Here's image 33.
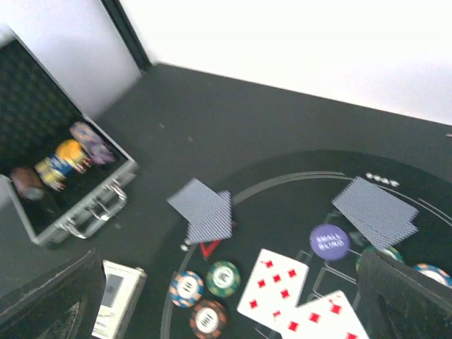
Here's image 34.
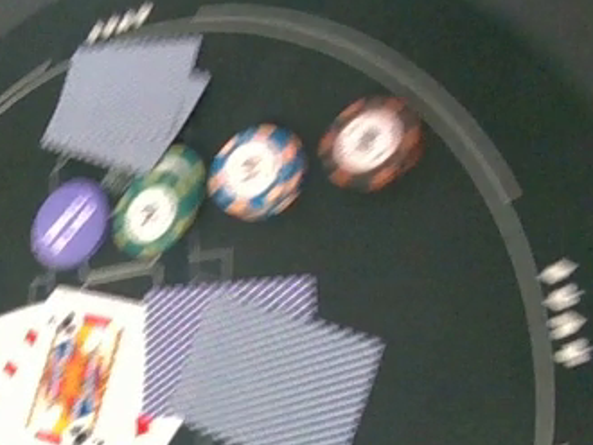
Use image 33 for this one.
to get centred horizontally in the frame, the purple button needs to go left.
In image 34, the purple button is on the left.
